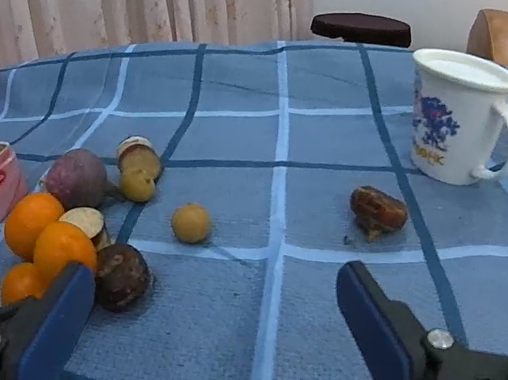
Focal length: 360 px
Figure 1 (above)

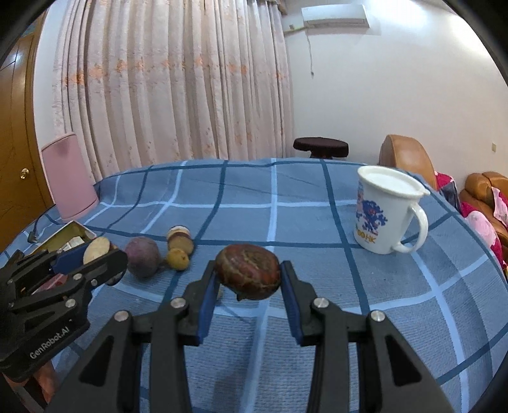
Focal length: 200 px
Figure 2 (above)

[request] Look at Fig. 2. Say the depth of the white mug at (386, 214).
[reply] Looks like 185 millimetres.
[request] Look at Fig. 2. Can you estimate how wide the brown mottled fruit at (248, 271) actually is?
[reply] 35 millimetres, roughly.
